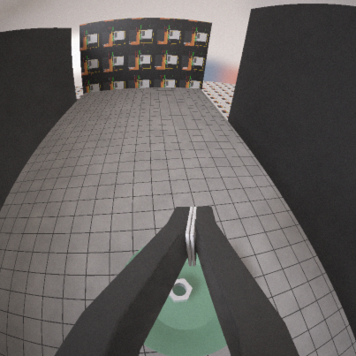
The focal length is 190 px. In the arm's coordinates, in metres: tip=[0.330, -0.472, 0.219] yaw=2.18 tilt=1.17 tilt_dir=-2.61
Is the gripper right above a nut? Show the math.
Nut: pixel (182, 284)
Where the gripper would land if it went straight down: (182, 290)
Gap right in the image: about 0.000 m
Gap up in the image: about 0.006 m
Image right, in the arm's axes = (cos(yaw), sin(yaw)) = (cos(2.18), sin(2.18)) = (-0.572, 0.820)
Image up, in the arm's axes = (-sin(yaw), cos(yaw)) = (-0.820, -0.572)
Move = gap right * image right + gap up * image up = 0.000 * (-0.572, 0.820) + 0.006 * (-0.820, -0.572) = (-0.005, -0.003) m
New position = tip + move = (0.330, -0.472) + (-0.005, -0.003) = (0.325, -0.475) m
Distance to move = sqrt((-0.005)^2 + (-0.003)^2) = 0.006 m
Lined up (within 0.02 m)? 0.006 < 0.02, so yes
